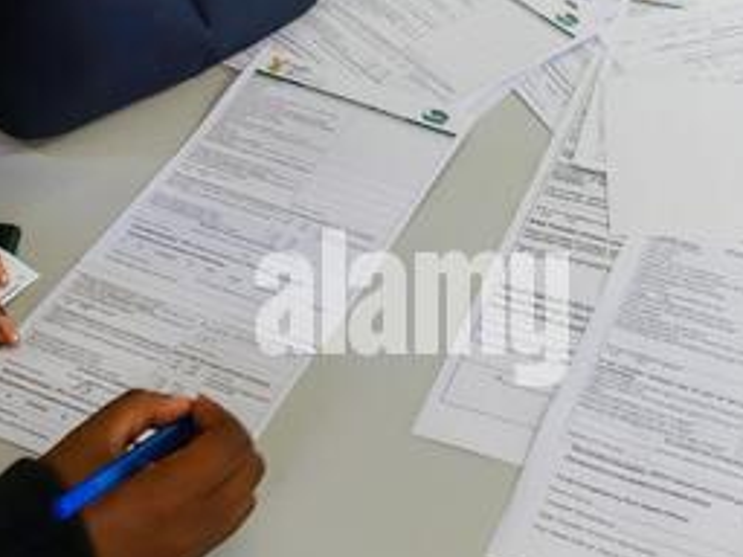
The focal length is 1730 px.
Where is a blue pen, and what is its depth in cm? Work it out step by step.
Position in the image: (126, 465)
Endpoints: (56, 512), (193, 422)
Span in the image = √((193 − 56)² + (512 − 422)²) = 164 px
Real span ≈ 7.1 cm
Depth = focal length × real span ÷ span in the image = 1730 × 7.1 ÷ 164 = 74.9 cm
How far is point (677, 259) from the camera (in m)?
0.856
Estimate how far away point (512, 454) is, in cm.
78.2
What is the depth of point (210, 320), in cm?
82.8
